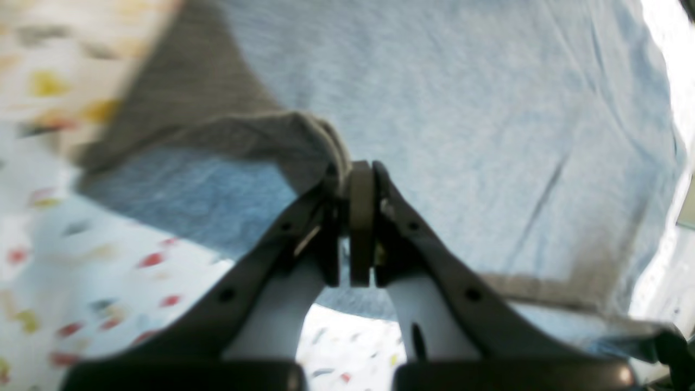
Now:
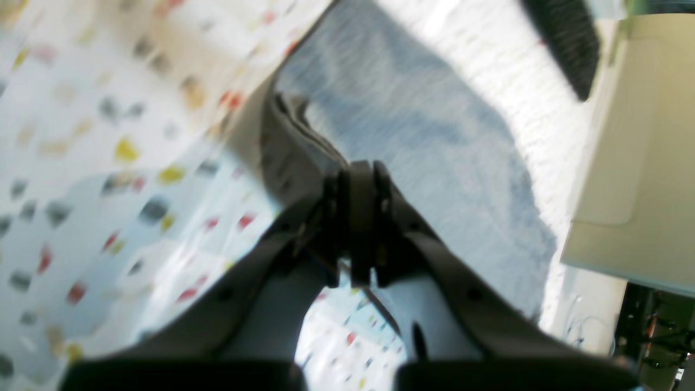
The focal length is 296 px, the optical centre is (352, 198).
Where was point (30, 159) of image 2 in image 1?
out of view
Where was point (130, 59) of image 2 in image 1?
out of view
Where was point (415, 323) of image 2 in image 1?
on the gripper
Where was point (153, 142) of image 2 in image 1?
[73, 64]
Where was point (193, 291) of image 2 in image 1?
[160, 258]
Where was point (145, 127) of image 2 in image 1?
[57, 44]
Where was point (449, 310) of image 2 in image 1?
on the gripper
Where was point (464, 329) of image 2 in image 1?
on the gripper
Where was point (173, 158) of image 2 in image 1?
[105, 88]
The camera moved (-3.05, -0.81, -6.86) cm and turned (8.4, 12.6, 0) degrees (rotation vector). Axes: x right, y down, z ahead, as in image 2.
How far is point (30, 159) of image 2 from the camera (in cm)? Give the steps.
Match in image 1: out of view, so can't triangulate
Depth by eye: about 14.2 cm
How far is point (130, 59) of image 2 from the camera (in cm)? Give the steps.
Match in image 1: out of view, so can't triangulate
Depth by eye: about 16.0 cm
